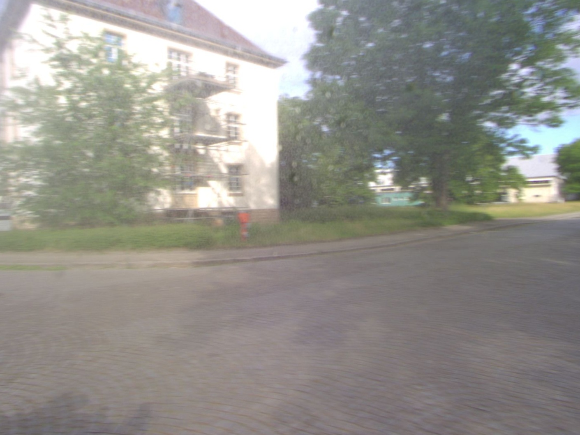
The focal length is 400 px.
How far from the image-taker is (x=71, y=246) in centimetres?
1304

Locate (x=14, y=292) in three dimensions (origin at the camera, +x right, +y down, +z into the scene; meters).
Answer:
(-5.05, 1.32, 7.05)

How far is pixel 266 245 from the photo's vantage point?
13.9 m

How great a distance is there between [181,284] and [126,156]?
11.6 m

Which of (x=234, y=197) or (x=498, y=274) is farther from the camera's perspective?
(x=234, y=197)

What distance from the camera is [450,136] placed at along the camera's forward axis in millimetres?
24156

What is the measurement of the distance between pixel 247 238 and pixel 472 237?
29.2 ft

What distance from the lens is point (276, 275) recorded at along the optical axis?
8.44 meters

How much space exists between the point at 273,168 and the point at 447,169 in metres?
12.9

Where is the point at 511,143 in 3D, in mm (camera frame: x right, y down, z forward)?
(14258, -4631, 27182)

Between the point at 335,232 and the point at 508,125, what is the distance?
60.5ft

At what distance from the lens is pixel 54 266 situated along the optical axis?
11.0m

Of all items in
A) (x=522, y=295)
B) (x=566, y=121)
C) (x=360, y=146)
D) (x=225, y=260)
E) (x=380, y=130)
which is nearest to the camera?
(x=522, y=295)

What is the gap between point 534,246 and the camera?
13.1m

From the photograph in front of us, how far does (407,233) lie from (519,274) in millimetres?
10010

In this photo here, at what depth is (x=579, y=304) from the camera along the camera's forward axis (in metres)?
6.05

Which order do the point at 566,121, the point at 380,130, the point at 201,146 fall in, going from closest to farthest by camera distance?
1. the point at 380,130
2. the point at 201,146
3. the point at 566,121

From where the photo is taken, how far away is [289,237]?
593 inches

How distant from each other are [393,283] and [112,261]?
781 cm

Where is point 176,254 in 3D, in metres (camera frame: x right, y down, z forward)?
(-3.51, 1.09, 12.21)

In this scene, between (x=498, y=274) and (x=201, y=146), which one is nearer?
(x=498, y=274)

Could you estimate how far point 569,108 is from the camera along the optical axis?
22834mm

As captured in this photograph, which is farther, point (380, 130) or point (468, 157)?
point (468, 157)
